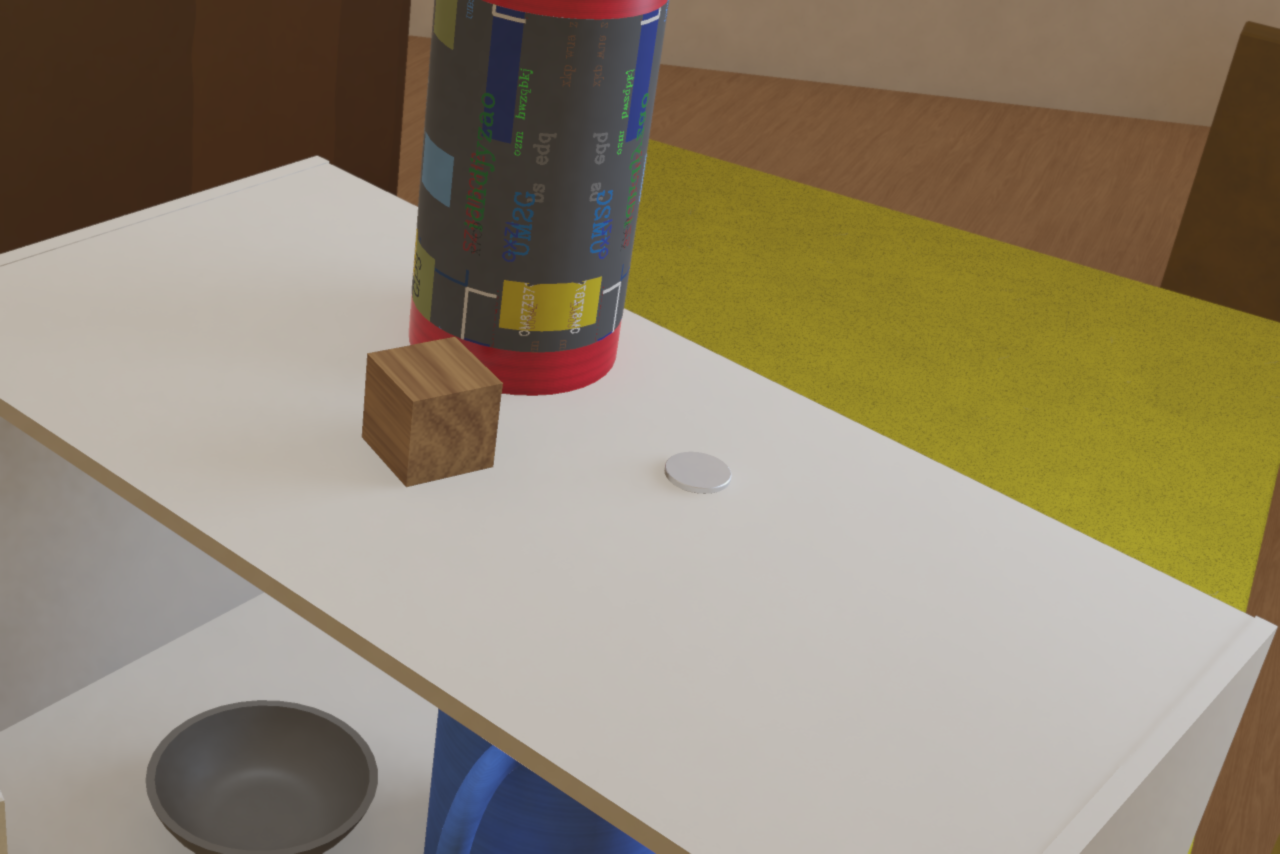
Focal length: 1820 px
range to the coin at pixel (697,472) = 516 millimetres
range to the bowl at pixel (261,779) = 646 millimetres
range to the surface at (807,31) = 3883 millimetres
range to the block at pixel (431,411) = 484 millimetres
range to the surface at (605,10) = 485 millimetres
